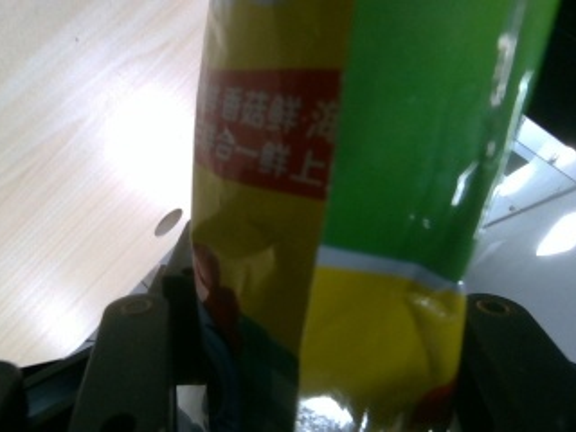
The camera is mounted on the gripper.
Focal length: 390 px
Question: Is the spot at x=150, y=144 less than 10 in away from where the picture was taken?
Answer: nope

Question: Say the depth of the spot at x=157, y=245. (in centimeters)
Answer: About 65.9 cm from the camera.

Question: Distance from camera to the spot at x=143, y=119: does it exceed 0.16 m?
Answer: yep

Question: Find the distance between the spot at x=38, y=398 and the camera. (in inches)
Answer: Looks like 2.5 in.

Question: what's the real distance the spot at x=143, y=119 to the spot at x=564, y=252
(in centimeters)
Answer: Around 249.9 cm.

